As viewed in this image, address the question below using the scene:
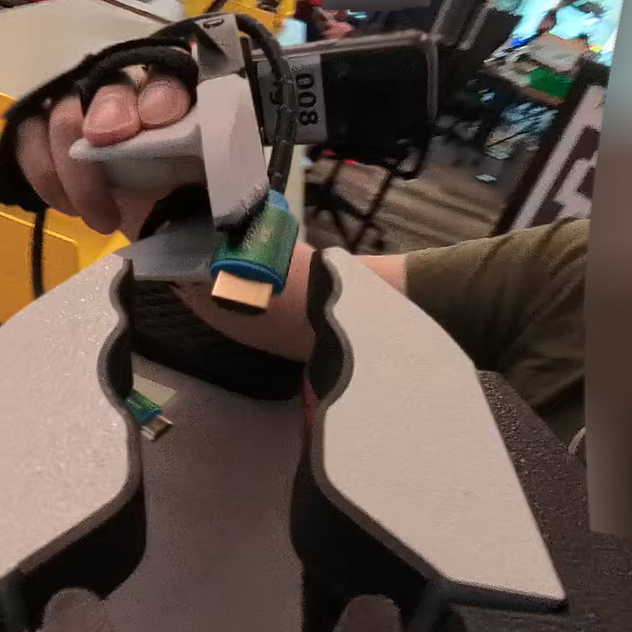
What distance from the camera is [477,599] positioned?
66 millimetres

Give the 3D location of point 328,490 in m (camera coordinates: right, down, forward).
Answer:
(0.001, 0.022, 0.074)

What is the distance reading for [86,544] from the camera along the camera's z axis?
65 millimetres

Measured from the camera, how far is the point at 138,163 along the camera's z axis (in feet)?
0.684

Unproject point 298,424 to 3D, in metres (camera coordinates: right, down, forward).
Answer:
(-0.019, 0.086, 0.473)

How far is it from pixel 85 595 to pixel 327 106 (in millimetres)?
245

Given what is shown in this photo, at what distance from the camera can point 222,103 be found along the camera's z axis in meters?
0.159

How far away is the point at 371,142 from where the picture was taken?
0.270 metres

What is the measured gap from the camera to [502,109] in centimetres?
475.5

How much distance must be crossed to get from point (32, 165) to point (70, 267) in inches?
7.20

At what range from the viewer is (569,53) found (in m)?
4.952

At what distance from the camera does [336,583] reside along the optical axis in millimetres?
77

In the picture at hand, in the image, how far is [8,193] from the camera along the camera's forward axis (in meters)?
0.217

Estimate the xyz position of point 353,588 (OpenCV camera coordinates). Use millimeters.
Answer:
(4, 34, 74)
